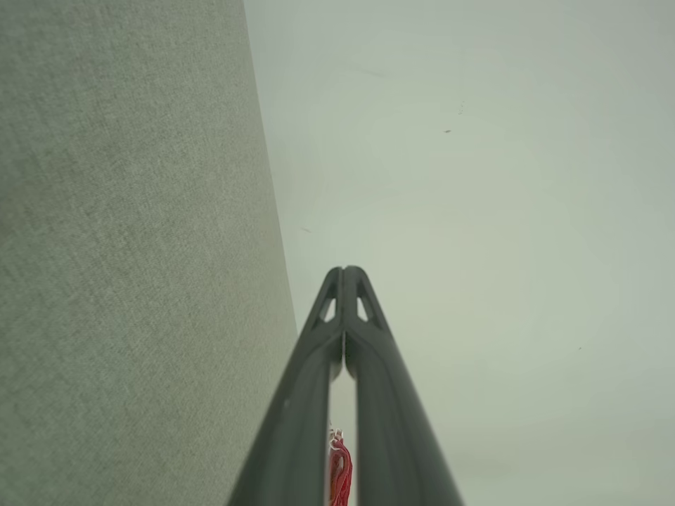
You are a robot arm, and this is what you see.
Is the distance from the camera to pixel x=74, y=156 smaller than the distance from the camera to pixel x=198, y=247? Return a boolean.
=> True
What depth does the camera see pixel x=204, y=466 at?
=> About 10.5 inches.
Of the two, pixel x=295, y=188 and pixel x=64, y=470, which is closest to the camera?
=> Pixel x=64, y=470.
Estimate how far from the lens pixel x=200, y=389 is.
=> About 10.2 inches.
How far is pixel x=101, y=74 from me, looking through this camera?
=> About 6.7 inches.
